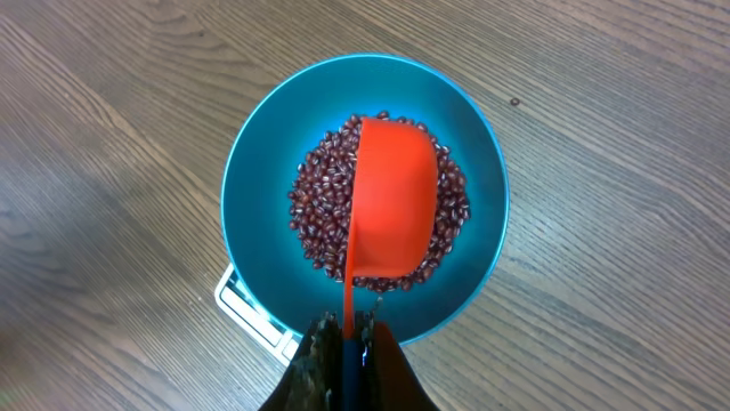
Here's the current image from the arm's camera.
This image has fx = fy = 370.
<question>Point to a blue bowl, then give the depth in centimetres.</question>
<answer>[257, 148], 24.1 centimetres</answer>
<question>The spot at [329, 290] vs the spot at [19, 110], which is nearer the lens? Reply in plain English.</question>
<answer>Between the spot at [329, 290] and the spot at [19, 110], the one closer to the camera is the spot at [329, 290].</answer>
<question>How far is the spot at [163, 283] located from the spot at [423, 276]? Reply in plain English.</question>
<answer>The direct distance between the spot at [163, 283] and the spot at [423, 276] works out to 25.2 centimetres.</answer>
